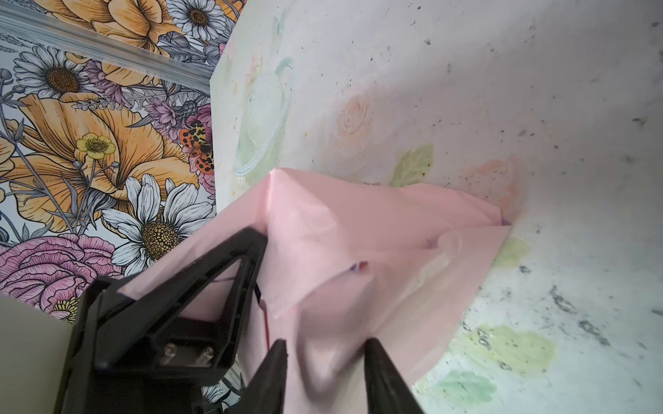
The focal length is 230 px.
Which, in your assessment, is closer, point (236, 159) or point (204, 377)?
point (204, 377)

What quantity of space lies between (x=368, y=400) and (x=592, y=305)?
0.442 feet

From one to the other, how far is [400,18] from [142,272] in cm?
26.3

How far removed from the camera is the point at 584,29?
0.405 ft

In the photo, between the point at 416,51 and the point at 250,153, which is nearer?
the point at 416,51

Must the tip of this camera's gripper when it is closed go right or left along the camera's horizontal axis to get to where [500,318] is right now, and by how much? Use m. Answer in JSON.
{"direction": "right", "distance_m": 0.118}

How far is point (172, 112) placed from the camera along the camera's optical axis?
0.665 m

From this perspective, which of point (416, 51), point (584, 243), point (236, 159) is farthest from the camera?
point (236, 159)

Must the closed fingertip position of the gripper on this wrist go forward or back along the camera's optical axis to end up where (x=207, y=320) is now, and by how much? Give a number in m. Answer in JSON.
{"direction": "forward", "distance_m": 0.042}

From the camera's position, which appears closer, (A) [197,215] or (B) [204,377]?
(B) [204,377]

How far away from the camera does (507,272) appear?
151mm

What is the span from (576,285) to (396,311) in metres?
0.112

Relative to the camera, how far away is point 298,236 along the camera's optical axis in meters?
0.104

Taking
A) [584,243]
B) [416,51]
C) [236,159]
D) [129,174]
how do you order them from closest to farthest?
[584,243] < [416,51] < [236,159] < [129,174]

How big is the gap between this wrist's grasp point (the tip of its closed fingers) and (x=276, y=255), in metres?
0.047

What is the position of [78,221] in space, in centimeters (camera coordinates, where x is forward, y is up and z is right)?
(52.9, -0.3, -56.3)

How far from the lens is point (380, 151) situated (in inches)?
8.85

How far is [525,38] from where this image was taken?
14.1 cm

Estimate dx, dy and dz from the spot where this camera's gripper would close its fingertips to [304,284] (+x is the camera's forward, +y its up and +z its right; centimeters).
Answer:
(0.1, 2.5, -0.7)

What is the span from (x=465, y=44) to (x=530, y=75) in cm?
5.0

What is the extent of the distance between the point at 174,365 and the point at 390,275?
112mm

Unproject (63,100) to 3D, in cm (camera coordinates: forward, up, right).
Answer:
(53.0, 25.8, -59.8)

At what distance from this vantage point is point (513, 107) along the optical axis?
0.481 feet

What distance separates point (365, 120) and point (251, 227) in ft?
0.563

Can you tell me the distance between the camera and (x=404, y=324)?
0.361 ft

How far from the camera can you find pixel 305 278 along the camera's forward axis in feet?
0.315

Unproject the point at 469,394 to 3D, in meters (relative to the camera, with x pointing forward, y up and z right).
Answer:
(0.171, -0.121, 0.107)
